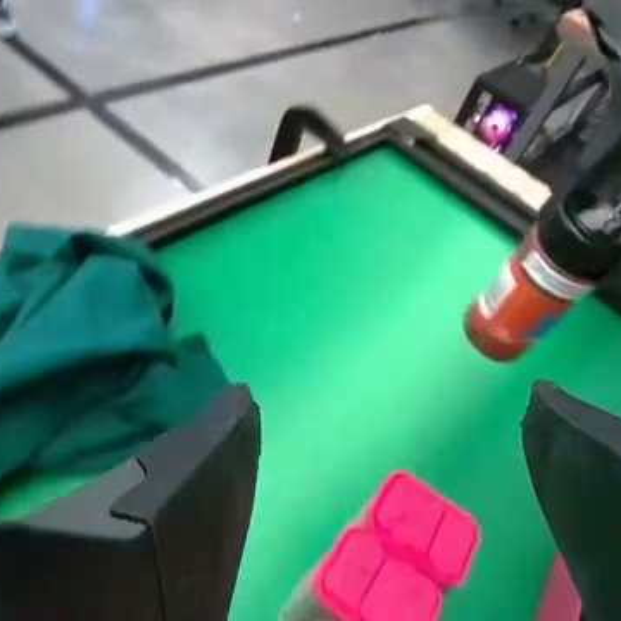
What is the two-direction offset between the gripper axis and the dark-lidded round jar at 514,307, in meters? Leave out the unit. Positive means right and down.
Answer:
0.086, 0.045
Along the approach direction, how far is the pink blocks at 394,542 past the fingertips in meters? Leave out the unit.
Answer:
0.159
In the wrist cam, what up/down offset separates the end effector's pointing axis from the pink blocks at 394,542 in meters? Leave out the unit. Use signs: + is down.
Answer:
0.175
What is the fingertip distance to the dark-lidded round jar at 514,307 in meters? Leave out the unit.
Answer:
0.217
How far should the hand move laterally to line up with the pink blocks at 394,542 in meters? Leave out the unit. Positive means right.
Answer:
0.021
